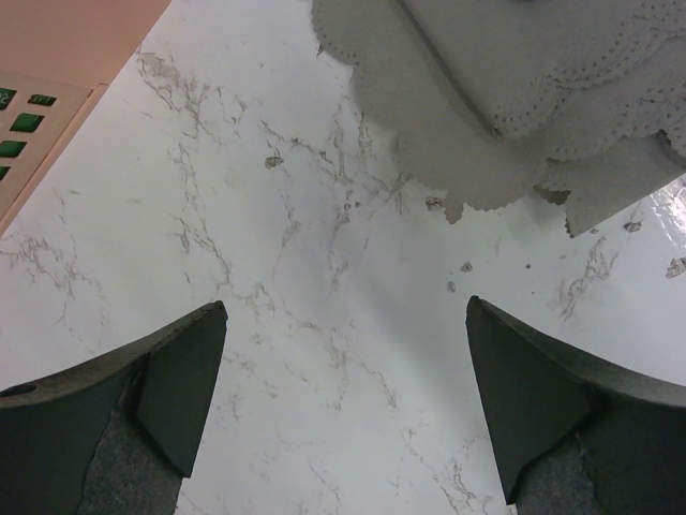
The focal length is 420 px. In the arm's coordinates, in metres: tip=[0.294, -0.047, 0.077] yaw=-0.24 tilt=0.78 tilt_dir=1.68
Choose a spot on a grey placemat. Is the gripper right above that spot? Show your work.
Grey placemat: at (479, 130)
Where the gripper would land: (387, 276)
Gap right in the image ~ 0.042 m
Gap up in the image ~ 0.068 m
Image right, in the arm's axes = (cos(yaw), sin(yaw)) = (cos(-0.24), sin(-0.24)) = (0.971, -0.238)
Image up, in the arm's axes = (-sin(yaw), cos(yaw)) = (0.238, 0.971)
Move = gap right * image right + gap up * image up = 0.042 * (0.971, -0.238) + 0.068 * (0.238, 0.971) = (0.057, 0.056) m
New position = tip + move = (0.294, -0.047) + (0.057, 0.056) = (0.351, 0.009) m
Length of the move = sqrt(0.057**2 + 0.056**2) = 0.080 m
Lined up (within 0.02 m)? 0.080 >= 0.02, so no
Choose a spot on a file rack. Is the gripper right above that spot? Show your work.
File rack: at (64, 44)
Where the gripper would land: (387, 276)
Gap right in the image ~ -0.146 m
Gap up in the image ~ 0.112 m
Image right, in the arm's axes = (cos(yaw), sin(yaw)) = (cos(-0.24), sin(-0.24)) = (0.971, -0.238)
Image up, in the arm's axes = (-sin(yaw), cos(yaw)) = (0.238, 0.971)
Move = gap right * image right + gap up * image up = -0.146 * (0.971, -0.238) + 0.112 * (0.238, 0.971) = (-0.115, 0.143) m
New position = tip + move = (0.294, -0.047) + (-0.115, 0.143) = (0.179, 0.096) m
Length of the move = sqrt((-0.115)**2 + 0.143**2) = 0.184 m
Lined up (within 0.02 m)? 0.184 >= 0.02, so no
